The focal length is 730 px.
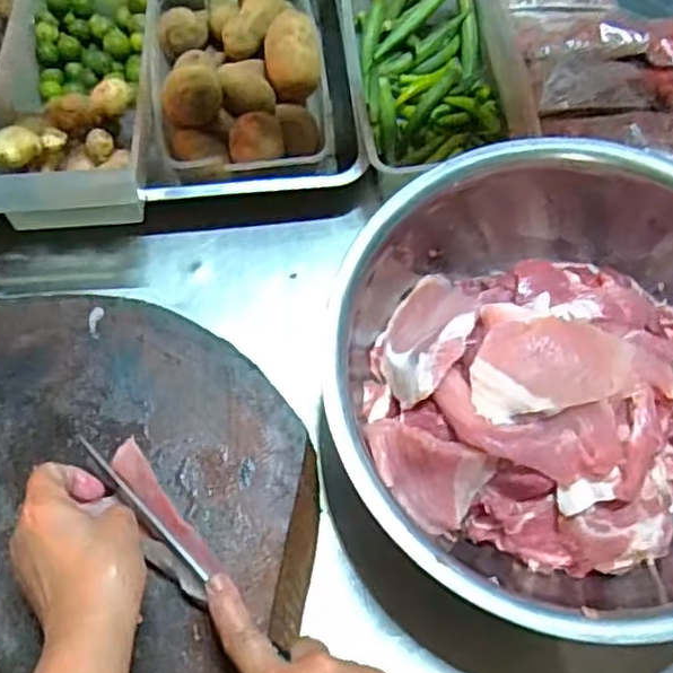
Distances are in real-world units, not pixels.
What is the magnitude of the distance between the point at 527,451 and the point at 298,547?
18.0 cm

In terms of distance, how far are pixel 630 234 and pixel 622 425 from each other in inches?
9.29

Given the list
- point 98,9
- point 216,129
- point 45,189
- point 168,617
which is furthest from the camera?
point 98,9

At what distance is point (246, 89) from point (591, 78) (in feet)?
1.06

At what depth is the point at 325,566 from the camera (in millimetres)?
589

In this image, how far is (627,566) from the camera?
55.1 cm

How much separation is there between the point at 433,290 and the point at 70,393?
0.30m

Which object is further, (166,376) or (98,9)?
(98,9)

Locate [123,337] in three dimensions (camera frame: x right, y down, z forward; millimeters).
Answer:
(-163, 0, 560)

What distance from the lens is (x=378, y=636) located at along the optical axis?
1.886 feet

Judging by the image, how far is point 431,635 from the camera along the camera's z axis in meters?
0.59

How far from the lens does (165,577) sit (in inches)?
19.05

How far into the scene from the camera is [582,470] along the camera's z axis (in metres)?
0.53

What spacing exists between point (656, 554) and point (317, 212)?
0.42 meters

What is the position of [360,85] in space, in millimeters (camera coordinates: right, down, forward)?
(23, -237, 691)

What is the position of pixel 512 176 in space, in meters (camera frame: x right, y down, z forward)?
(0.179, -0.163, 0.749)

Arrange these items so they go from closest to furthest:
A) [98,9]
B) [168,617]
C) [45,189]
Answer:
[168,617]
[45,189]
[98,9]

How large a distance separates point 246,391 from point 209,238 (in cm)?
20.9

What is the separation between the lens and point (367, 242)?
56.8cm

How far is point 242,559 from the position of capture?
0.50m

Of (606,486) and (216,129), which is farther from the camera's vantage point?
(216,129)

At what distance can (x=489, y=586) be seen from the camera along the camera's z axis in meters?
0.48

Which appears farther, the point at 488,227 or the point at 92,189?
the point at 488,227
